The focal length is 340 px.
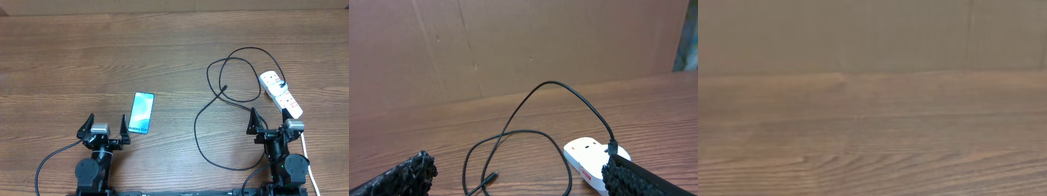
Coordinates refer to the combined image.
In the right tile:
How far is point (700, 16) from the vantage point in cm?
59.7

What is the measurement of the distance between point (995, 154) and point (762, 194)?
0.264m

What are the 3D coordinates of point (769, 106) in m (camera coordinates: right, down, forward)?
(-0.155, 0.013, 0.524)

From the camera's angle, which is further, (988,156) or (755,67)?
(755,67)

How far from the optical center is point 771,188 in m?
0.359

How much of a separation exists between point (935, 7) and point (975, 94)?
16.7 cm

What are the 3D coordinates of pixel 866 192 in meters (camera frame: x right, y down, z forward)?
(-0.005, 0.098, 0.346)

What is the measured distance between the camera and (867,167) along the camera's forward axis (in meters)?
0.382

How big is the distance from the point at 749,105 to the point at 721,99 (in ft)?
0.192

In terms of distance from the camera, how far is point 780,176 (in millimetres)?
375

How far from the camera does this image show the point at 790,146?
426 mm

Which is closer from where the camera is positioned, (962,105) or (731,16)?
(962,105)

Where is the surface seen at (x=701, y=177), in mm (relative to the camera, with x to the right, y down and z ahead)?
(-187, 88, 381)

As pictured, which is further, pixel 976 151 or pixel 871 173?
pixel 976 151

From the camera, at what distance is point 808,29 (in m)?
0.601

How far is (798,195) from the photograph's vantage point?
1.138 feet

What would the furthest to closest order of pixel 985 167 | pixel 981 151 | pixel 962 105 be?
pixel 962 105 → pixel 981 151 → pixel 985 167

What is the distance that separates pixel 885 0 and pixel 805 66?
18.8 cm

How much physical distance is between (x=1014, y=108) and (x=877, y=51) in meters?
0.258

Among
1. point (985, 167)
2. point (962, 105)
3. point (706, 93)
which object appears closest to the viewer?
point (985, 167)

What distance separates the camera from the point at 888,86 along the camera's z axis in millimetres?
569

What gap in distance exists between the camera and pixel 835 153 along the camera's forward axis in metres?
0.408

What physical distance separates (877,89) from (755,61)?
234mm
